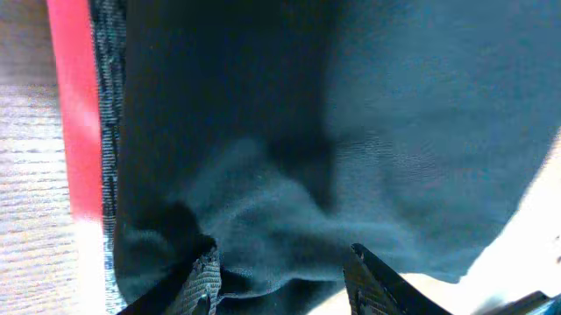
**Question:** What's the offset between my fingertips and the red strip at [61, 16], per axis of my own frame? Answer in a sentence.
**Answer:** For the tool tip to get to the red strip, move it 6.2 centimetres to the left, 7.3 centimetres up and 1.9 centimetres forward.

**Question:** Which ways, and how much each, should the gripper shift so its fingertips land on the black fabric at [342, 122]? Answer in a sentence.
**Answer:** Along the gripper's own axes, the black fabric at [342, 122] is offset from the fingertips by 2.8 centimetres to the right, 2.9 centimetres up and 5.3 centimetres forward.

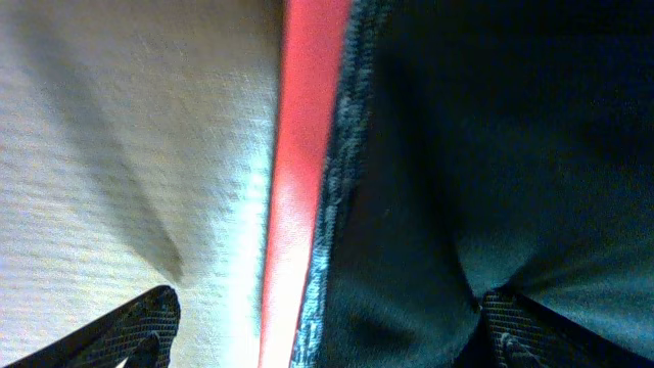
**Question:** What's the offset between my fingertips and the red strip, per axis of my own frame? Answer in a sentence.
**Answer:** For the tool tip to get to the red strip, move it 0.1 centimetres to the left, 7.3 centimetres up and 0.1 centimetres forward.

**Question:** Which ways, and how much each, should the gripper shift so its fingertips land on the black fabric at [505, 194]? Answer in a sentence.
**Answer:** Along the gripper's own axes, the black fabric at [505, 194] is offset from the fingertips by 4.8 centimetres to the right, 3.1 centimetres up and 0.8 centimetres forward.

